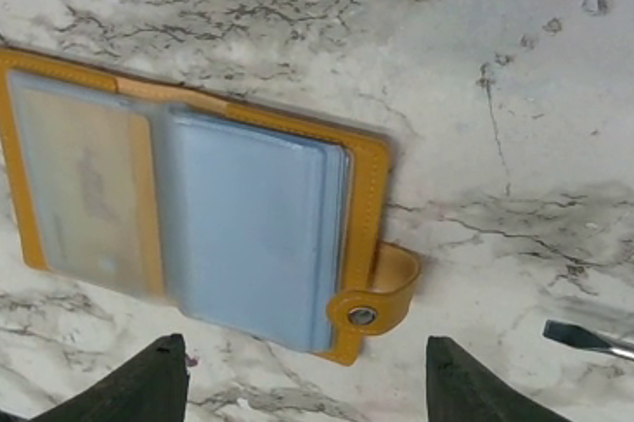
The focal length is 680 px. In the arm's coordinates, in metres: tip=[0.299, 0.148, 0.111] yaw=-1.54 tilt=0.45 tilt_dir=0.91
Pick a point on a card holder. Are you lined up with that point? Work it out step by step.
Card holder: pixel (224, 208)
Spot straight below the gripper: (415, 164)
Offset right in the image ≈ -0.068 m
Offset up in the image ≈ -0.022 m
Image right, in the arm's axes = (cos(yaw), sin(yaw)) = (cos(-1.54), sin(-1.54)) = (0.031, -1.000)
Image up, in the arm's axes = (-sin(yaw), cos(yaw)) = (1.000, 0.031)
Move = offset right × image right + offset up × image up = -0.068 × (0.031, -1.000) + (-0.022) × (1.000, 0.031) = (-0.024, 0.067) m
Goal = tip + move = (0.299, 0.148) + (-0.024, 0.067) = (0.275, 0.215) m
Length of the move = √((-0.024)² + 0.067²) = 0.071 m
Lined up (within 0.02 m)? 0.071 ≥ 0.02, so no
